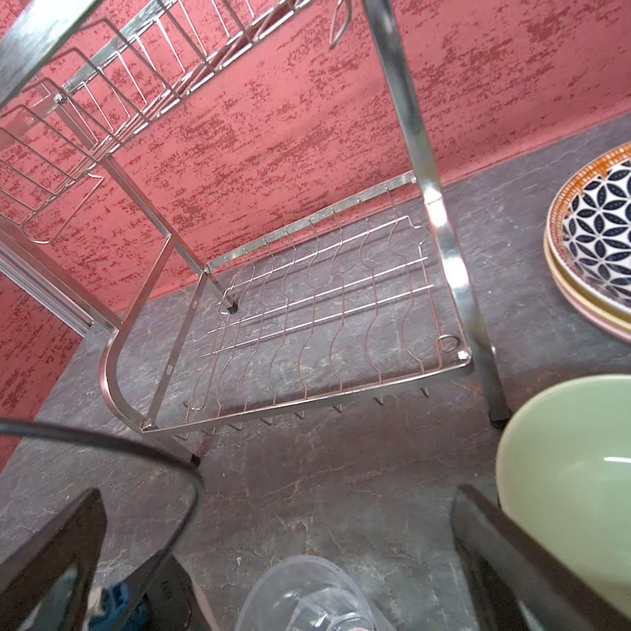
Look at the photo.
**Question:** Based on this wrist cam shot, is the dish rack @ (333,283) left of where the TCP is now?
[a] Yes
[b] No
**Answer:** b

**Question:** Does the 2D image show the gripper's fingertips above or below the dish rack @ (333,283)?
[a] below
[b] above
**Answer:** a

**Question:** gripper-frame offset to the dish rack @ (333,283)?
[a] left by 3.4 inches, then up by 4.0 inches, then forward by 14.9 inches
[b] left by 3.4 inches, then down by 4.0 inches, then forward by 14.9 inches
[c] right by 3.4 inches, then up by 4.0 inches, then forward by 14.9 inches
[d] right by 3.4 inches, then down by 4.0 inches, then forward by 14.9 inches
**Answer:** d

